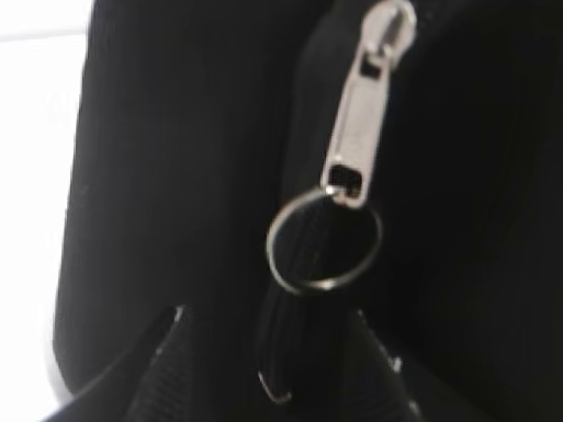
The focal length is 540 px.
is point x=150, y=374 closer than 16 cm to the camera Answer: Yes.
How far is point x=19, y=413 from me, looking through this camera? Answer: 18.8 cm.
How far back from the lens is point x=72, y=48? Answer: 43.3 cm.
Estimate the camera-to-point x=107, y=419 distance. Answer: 7.4 cm.
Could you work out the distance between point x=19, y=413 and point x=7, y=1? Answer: 35.4 cm.
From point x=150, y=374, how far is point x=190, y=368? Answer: 2.6 cm.
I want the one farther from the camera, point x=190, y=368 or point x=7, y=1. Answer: Point x=7, y=1.
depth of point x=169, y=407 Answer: 9.3 cm.
